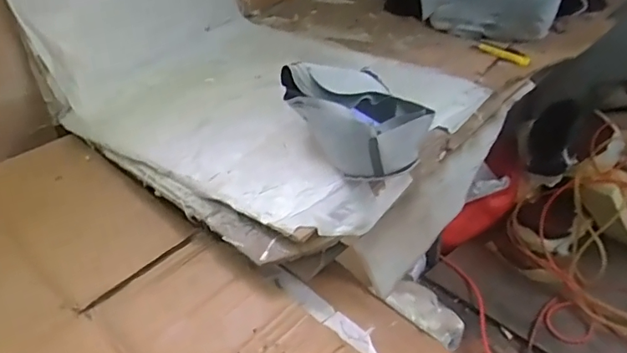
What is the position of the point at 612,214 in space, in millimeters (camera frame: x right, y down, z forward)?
(887, 113, 1531)

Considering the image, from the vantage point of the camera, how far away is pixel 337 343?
0.732 metres

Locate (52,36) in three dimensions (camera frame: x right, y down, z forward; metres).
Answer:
(-0.554, -0.297, 1.094)

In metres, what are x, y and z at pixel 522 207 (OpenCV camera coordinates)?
(0.624, 0.091, 1.543)

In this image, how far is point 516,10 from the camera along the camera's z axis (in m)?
1.182

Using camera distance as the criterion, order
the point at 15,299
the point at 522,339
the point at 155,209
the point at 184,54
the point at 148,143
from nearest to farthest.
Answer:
the point at 15,299, the point at 155,209, the point at 148,143, the point at 184,54, the point at 522,339

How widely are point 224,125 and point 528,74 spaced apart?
675 millimetres

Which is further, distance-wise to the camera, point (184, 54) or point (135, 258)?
point (184, 54)

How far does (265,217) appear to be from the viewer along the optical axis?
2.767ft

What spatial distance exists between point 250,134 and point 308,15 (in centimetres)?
64.1

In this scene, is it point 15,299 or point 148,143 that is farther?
point 148,143

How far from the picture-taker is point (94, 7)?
1159 millimetres

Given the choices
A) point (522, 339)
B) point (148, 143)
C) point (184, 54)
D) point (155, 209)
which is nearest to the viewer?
point (155, 209)

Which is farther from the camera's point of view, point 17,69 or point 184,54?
point 184,54

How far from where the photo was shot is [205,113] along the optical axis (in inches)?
43.81

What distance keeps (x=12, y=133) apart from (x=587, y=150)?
1467mm

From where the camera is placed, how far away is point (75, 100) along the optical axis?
1.143 metres

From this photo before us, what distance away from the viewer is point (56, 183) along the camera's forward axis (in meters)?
0.994

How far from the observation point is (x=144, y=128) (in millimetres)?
1094

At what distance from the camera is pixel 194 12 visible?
1.360 meters

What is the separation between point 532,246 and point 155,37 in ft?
4.024

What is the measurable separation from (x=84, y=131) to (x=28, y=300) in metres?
0.418

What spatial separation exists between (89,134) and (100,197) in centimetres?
19.8
